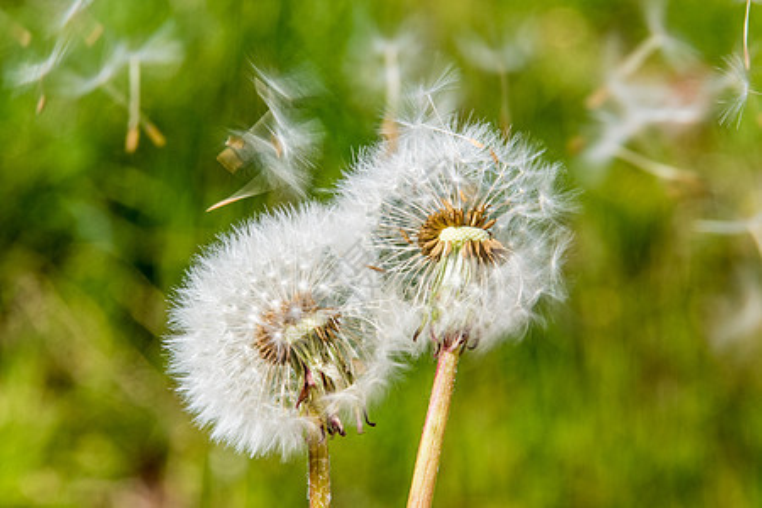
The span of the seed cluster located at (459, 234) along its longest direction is 16mm.
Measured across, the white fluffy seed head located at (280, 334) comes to 45mm.
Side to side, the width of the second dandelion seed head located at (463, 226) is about 40mm.
